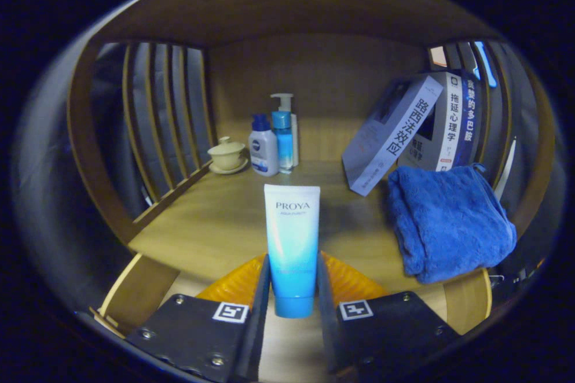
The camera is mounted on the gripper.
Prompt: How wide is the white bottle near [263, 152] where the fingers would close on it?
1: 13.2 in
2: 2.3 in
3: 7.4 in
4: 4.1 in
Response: 2

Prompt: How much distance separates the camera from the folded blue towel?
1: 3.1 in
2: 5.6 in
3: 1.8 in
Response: 2

